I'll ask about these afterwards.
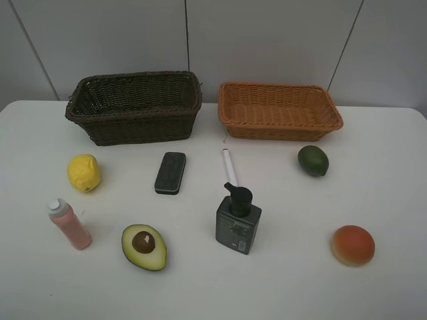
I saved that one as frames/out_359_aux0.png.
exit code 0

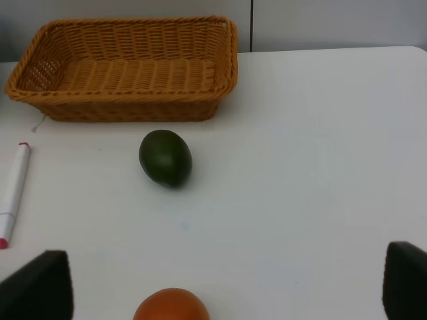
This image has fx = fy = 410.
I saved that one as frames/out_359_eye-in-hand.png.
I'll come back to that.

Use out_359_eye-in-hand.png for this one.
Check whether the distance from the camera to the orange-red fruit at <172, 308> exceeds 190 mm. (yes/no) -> yes
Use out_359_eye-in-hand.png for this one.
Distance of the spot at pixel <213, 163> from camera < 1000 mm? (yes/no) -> yes
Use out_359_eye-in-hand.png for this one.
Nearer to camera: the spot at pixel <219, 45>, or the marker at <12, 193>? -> The nearer one is the marker at <12, 193>.
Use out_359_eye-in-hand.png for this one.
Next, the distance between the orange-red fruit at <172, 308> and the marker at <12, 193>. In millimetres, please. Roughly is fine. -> About 269 mm.
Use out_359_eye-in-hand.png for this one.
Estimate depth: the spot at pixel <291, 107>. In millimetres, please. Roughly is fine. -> I'd estimate 595 mm.
